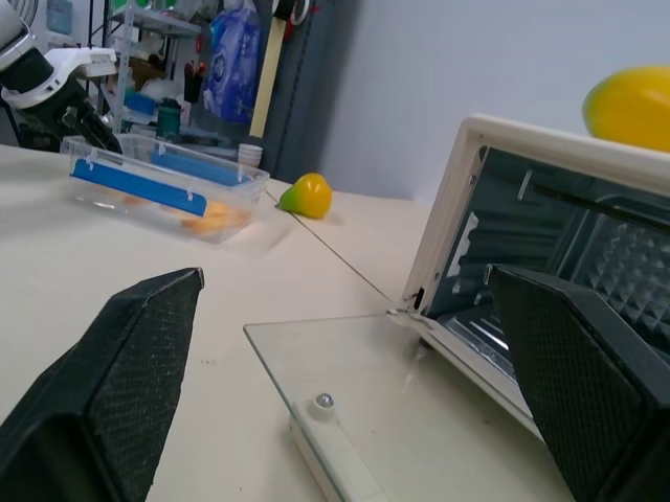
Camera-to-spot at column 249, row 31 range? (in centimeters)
117.2
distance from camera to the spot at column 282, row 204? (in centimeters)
64.1
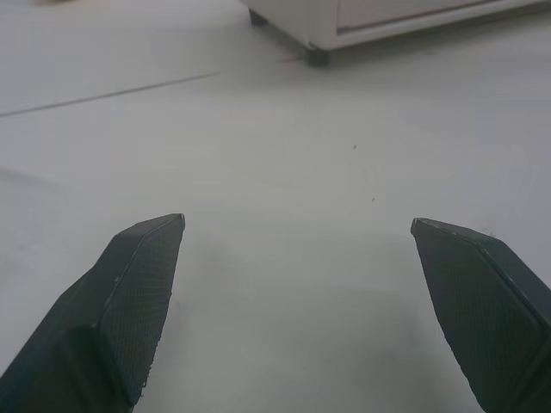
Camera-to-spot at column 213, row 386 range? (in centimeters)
9.0
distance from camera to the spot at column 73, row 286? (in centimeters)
6.2
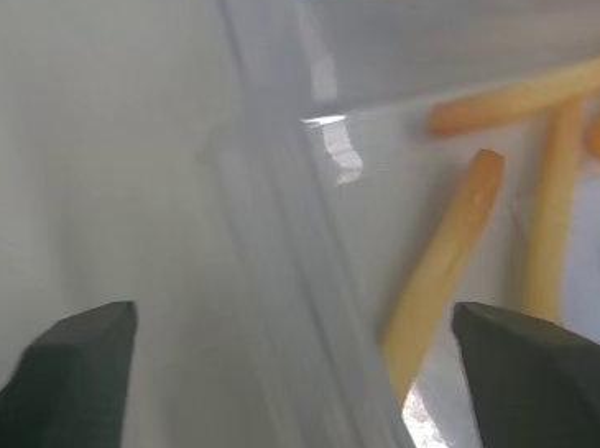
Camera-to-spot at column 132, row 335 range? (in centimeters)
9.8
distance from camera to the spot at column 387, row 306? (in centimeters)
14.1
